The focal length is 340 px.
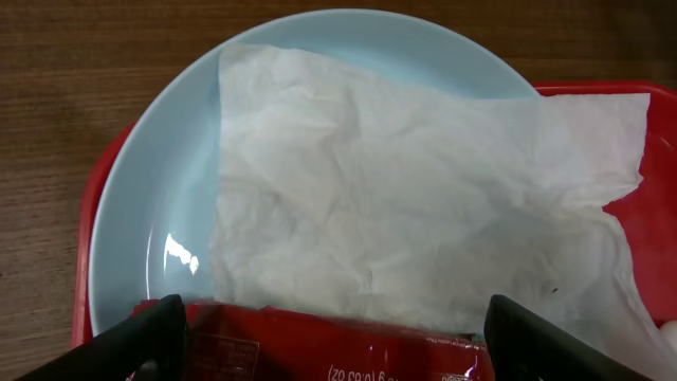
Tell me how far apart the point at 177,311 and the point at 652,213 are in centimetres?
22.0

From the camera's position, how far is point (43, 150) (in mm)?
145

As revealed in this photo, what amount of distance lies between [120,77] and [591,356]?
195 mm

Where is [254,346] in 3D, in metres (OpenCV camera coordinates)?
(-0.023, 0.042, 0.093)

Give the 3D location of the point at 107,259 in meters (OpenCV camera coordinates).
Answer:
(-0.080, 0.023, 0.117)

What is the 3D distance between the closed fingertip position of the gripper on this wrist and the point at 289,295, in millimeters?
40

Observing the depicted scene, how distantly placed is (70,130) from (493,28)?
221mm

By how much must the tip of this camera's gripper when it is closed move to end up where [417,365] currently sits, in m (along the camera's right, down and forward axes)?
(0.024, 0.017, 0.005)

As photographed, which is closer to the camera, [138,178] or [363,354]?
[363,354]

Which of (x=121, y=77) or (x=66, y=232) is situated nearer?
(x=66, y=232)

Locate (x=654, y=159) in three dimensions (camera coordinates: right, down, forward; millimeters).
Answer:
(168, -18, 181)

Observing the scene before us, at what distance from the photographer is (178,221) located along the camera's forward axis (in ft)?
0.439

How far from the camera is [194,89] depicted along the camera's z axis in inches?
5.27

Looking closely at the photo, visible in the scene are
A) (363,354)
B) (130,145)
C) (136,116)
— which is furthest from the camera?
(136,116)

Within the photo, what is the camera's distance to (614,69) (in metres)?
0.198

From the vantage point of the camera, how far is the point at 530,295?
141mm

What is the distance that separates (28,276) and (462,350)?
162 mm

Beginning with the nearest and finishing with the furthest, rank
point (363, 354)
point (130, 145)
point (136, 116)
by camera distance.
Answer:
point (363, 354), point (130, 145), point (136, 116)

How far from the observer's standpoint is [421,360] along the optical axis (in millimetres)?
101

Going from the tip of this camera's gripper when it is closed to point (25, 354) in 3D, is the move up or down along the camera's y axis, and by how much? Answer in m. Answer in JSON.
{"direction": "down", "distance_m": 0.026}

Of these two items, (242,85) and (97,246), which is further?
(242,85)

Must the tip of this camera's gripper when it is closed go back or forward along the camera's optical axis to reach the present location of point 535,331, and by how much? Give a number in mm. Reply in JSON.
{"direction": "back", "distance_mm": 23}

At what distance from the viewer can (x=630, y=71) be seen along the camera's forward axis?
0.654 feet

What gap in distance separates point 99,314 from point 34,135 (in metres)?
0.090

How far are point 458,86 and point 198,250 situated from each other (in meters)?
0.134

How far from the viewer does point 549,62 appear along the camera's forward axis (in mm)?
193

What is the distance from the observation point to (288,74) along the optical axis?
0.139m
